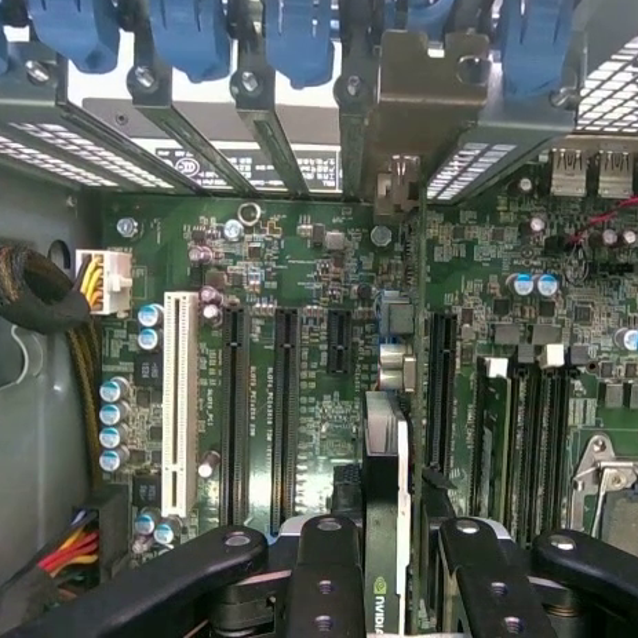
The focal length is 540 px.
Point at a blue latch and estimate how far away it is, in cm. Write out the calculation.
Position in the image: (294, 17)
Opposite edges: (265, 33), (330, 31)
Size in the image = sqrt((330 - 265)^2 + (33 - 31)^2) = 65 px
Physical size: about 1.1 cm
Distance = focal length * physical size / size in the image = 540 * 1.1 / 65 = 9.1 cm
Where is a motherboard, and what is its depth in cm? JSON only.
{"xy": [611, 294], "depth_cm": 22.0}
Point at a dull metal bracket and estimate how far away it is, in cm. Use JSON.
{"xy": [407, 108], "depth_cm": 10.3}
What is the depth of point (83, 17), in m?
0.092
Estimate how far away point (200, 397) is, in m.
0.216
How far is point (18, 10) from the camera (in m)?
0.099
